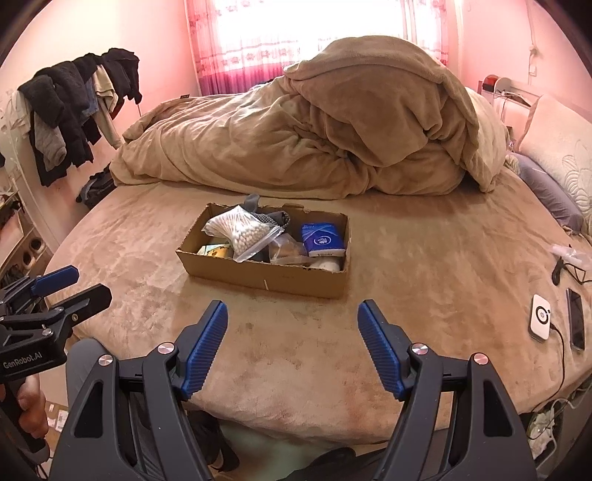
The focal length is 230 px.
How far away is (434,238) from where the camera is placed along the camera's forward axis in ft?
1.309

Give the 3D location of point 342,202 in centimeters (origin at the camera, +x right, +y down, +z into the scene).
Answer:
(11.3, -9.1, 50.3)

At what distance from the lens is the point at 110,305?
324 mm

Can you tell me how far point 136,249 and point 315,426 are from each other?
484 millimetres

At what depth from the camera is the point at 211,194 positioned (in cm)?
56.9

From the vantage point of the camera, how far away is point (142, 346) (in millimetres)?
278

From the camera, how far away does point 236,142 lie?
19.59 inches

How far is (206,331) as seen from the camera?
91mm

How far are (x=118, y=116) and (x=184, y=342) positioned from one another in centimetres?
219.2

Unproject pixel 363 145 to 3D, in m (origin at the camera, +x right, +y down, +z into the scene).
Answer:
(0.153, -0.210, 0.442)

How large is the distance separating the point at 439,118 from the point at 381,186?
0.223 metres

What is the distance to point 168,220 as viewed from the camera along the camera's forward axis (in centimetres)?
49.7

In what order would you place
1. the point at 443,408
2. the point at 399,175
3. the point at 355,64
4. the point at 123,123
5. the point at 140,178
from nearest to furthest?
the point at 443,408 < the point at 355,64 < the point at 399,175 < the point at 140,178 < the point at 123,123

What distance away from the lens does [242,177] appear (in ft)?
1.742

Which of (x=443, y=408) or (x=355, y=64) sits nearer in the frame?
(x=443, y=408)

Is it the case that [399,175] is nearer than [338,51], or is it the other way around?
[338,51]

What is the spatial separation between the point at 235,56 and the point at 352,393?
3166 mm

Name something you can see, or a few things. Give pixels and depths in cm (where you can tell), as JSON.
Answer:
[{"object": "heaped duvet", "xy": [333, 129], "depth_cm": 43.9}, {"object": "phone", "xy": [576, 320]}, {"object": "cardboard box", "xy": [266, 276], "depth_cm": 30.8}]
